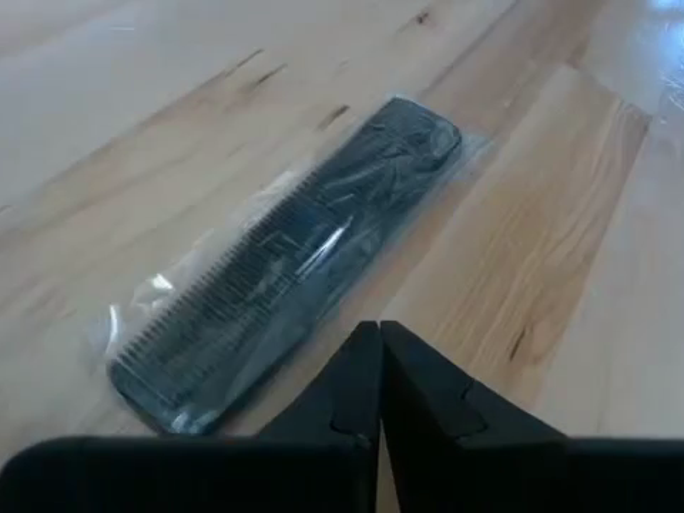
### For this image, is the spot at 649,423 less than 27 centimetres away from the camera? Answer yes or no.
Yes.

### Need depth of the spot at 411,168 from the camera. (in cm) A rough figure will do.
14

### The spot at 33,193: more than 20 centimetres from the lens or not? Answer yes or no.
No.

